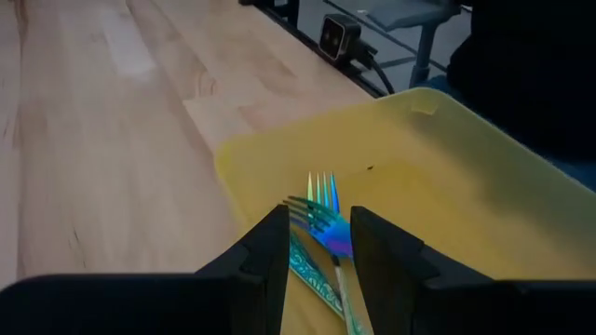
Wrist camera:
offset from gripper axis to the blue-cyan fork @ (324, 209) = right: 0.3 inches, down: 1.8 inches
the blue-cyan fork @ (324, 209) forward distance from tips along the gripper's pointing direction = 3.9 inches
